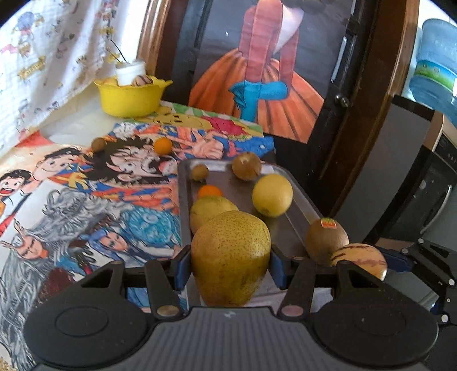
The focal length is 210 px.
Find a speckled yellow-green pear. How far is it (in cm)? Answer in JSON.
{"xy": [230, 256], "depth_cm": 11.5}
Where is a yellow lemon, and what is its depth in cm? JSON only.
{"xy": [272, 195], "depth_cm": 26.2}
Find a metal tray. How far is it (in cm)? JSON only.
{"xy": [288, 228], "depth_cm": 28.0}
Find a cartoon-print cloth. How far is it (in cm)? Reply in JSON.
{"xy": [85, 199], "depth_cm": 22.6}
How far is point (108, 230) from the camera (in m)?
0.20
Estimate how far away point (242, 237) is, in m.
0.12
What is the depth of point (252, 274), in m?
0.12
